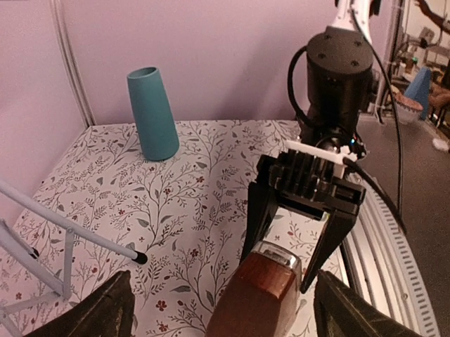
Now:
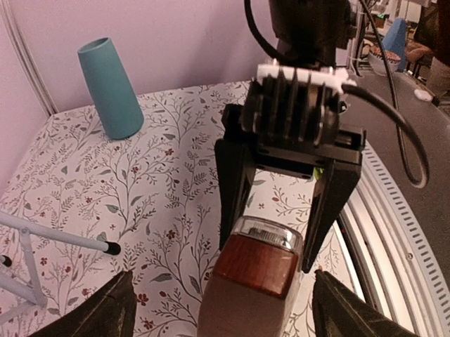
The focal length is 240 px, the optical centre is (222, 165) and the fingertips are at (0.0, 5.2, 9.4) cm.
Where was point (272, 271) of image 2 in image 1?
[275, 281]
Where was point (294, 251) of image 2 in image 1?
[293, 270]
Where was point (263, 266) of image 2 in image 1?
[269, 276]
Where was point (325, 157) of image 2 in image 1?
[329, 206]
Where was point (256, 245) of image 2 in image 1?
[267, 261]
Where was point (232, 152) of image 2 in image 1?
[260, 192]
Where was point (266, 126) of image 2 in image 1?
[283, 186]
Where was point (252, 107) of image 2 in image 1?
[276, 172]
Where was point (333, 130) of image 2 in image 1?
[325, 194]
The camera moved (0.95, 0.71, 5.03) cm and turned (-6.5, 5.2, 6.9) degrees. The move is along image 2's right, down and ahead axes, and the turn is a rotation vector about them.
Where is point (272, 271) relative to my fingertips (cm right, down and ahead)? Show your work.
Match in image 1: (275, 281)
Lens distortion: too large to triangulate
Estimated depth ≈ 10.3 cm
Right of the camera ≈ 2.3 cm
Down from the camera ≈ 4.9 cm
Offset = (right, down, depth) - fingertips = (2.3, 4.9, 10.3) - (0.0, 5.2, 9.4) = (2.3, -0.3, 0.9) cm
Between the fingers? maybe
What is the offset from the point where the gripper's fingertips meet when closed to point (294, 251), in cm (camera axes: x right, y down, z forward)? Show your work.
Match in image 1: (293, 270)
Lens distortion: too large to triangulate
Estimated depth ≈ 11.3 cm
Right of the camera ≈ 3.7 cm
Down from the camera ≈ 4.4 cm
Offset = (right, down, depth) - fingertips = (3.7, 4.4, 11.3) - (0.0, 5.2, 9.4) = (3.7, -0.8, 1.9) cm
Between the fingers? no
